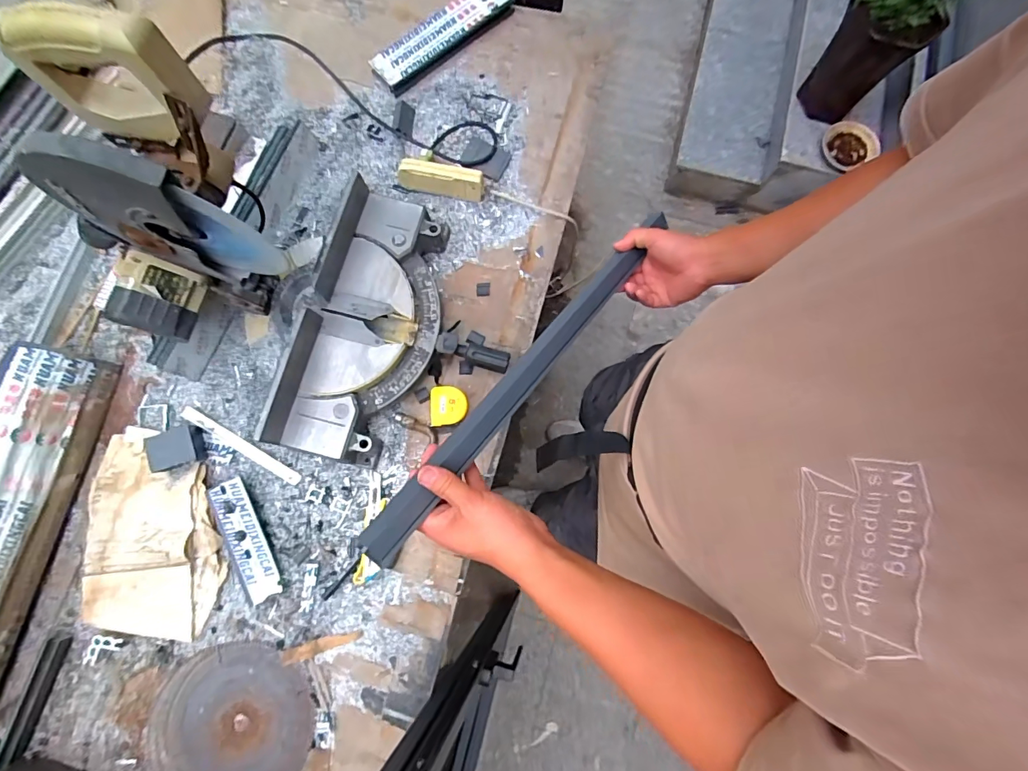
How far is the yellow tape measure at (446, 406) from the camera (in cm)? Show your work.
Edges: (448, 385), (448, 426)
Physical size: about 7.4 cm
Size in the image = 426 - 385 = 41 px
Focal length: about 450 px
Distance = focal length * physical size / size in the image = 450 * 7.4 / 41 = 81.2 cm
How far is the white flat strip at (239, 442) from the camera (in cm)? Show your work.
Edges: (183, 410), (299, 482)
Physical size: about 24.3 cm
Size in the image = sqrt((299 - 183)^2 + (482 - 410)^2) = 137 px
Distance = focal length * physical size / size in the image = 450 * 24.3 / 137 = 79.8 cm
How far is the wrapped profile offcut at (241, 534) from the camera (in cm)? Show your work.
Edges: (221, 483), (267, 599)
Physical size: about 21.1 cm
Size in the image = sqrt((267 - 221)^2 + (599 - 483)^2) = 125 px
Distance = focal length * physical size / size in the image = 450 * 21.1 / 125 = 76.0 cm
